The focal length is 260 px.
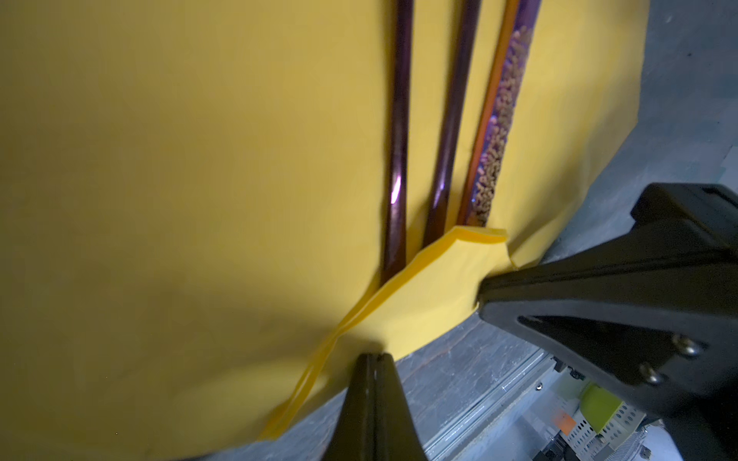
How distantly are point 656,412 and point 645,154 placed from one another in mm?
154

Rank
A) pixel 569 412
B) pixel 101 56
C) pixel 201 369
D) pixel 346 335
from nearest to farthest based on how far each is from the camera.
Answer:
pixel 101 56
pixel 201 369
pixel 346 335
pixel 569 412

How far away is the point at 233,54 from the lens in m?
0.043

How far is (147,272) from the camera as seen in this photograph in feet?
0.158

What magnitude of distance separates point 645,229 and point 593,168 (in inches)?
1.76

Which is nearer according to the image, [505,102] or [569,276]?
[505,102]

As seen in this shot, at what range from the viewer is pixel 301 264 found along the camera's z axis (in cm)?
6.5

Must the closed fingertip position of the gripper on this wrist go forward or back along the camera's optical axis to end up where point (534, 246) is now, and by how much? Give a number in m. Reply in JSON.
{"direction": "forward", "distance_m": 0.041}

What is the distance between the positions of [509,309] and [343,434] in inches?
3.25

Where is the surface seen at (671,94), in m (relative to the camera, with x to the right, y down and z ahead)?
(0.184, -0.074, 0.159)

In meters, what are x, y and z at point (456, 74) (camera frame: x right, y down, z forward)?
(0.021, -0.035, 0.065)

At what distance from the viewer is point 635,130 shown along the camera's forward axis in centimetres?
15.1

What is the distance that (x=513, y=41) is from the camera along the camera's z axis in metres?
0.069

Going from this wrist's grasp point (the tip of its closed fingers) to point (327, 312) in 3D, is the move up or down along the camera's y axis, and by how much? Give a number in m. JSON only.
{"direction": "up", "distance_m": 0.026}

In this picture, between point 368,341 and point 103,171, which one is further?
point 368,341

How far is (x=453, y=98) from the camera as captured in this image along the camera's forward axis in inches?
2.65

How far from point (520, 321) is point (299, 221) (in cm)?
10.6

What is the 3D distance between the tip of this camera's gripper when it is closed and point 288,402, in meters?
0.029

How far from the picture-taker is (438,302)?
0.100m

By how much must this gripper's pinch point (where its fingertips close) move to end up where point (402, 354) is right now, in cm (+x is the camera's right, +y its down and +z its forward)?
(1.2, -0.1, 1.0)

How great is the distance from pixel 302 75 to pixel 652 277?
0.126 meters

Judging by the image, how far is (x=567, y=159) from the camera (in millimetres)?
117

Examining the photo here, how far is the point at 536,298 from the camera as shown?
103mm

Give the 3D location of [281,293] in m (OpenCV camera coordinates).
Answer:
(-0.023, 0.017, 0.065)

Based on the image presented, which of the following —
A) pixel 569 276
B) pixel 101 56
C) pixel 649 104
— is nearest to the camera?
pixel 101 56

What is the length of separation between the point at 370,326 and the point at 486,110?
0.072 m

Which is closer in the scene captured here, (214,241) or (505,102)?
(214,241)
